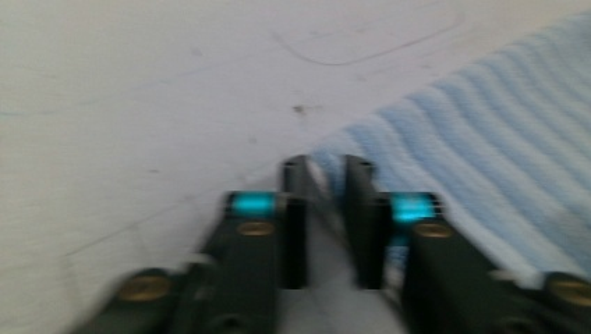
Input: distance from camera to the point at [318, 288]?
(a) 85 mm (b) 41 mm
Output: a
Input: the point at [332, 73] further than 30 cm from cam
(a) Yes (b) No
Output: b
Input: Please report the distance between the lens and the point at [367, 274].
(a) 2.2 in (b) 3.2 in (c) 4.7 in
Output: b
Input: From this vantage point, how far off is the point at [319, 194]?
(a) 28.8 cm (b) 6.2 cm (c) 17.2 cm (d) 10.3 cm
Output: d
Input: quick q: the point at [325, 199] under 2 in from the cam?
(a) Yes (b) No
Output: b
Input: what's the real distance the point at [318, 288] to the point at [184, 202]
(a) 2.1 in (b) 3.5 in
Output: a
